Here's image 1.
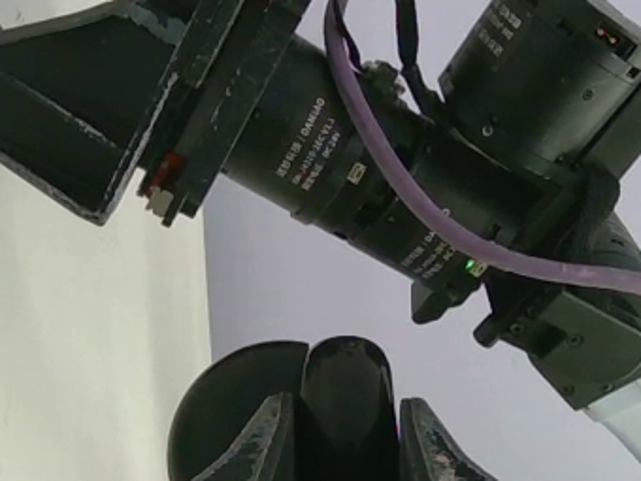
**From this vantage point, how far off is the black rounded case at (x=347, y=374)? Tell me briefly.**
Approximately 14 centimeters.

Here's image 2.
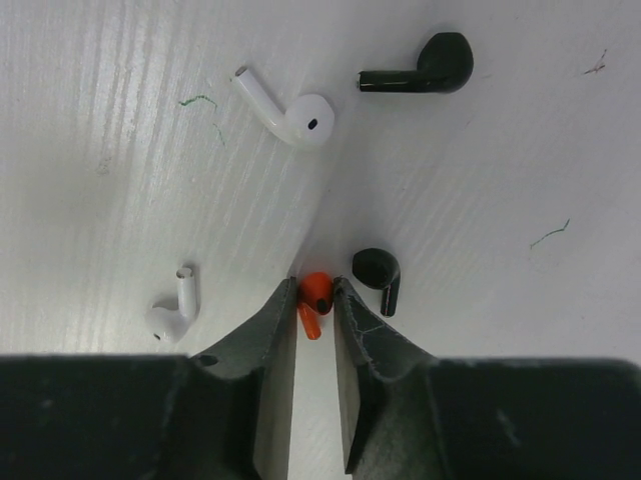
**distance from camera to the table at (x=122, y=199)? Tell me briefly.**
Its depth is about 13 centimeters.

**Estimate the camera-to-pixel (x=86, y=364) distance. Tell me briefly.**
About 3 centimeters from the camera.

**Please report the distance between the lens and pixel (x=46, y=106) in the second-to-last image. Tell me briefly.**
23 centimeters from the camera.

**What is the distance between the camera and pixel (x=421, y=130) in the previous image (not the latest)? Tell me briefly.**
It's about 26 centimeters away.

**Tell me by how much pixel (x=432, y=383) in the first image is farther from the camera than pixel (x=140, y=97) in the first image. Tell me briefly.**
Looks like 57 centimeters.

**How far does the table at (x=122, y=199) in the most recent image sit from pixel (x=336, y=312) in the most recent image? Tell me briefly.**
roughly 8 centimeters

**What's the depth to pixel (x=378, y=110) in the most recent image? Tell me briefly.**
12 centimeters, roughly.

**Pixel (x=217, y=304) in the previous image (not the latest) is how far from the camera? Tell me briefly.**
81 centimeters or so.

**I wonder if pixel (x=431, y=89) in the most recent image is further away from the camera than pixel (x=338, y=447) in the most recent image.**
No

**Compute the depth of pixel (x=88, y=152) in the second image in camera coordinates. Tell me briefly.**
Looks like 12 centimeters.

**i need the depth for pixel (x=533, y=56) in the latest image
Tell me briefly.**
12 centimeters.

